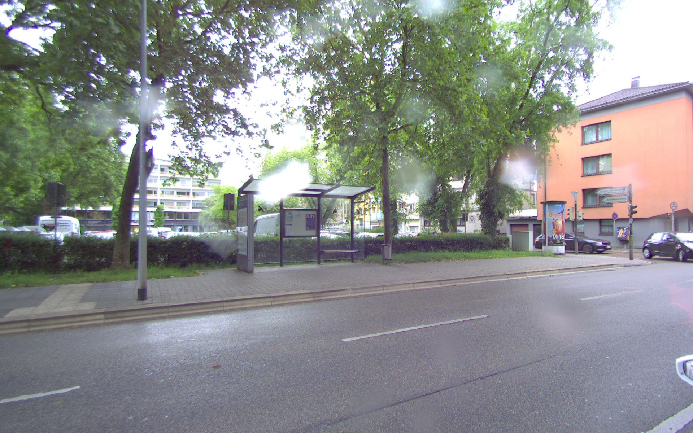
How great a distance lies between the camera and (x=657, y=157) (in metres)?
27.9

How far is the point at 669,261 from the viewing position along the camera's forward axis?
1628cm

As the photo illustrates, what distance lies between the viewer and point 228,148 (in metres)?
11.8

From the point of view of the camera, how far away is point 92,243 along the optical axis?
11401mm

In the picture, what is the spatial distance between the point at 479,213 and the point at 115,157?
4939cm

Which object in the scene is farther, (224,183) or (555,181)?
(224,183)

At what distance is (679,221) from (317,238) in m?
29.8

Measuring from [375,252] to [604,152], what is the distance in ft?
85.8

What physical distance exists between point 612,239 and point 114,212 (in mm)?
35756

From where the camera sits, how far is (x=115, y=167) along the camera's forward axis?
1930 inches

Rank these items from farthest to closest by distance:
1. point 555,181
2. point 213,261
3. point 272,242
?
1. point 555,181
2. point 272,242
3. point 213,261

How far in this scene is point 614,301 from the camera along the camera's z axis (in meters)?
7.27

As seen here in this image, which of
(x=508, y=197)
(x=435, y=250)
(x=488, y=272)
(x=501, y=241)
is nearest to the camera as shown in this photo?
(x=488, y=272)

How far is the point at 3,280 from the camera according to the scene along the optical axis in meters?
8.27

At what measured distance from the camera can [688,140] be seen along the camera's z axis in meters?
27.6

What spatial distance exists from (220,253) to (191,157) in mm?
5295

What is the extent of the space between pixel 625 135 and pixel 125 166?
1404 inches

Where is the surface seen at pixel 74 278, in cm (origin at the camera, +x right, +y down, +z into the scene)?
(-686, 144, 889)

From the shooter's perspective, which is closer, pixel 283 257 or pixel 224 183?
pixel 283 257

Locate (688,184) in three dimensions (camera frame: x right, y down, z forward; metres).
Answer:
(26.29, -2.60, 27.53)

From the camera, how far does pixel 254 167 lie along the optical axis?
4646cm

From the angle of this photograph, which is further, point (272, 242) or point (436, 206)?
point (436, 206)

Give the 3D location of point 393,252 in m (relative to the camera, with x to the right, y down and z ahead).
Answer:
(1.92, 1.36, 15.29)
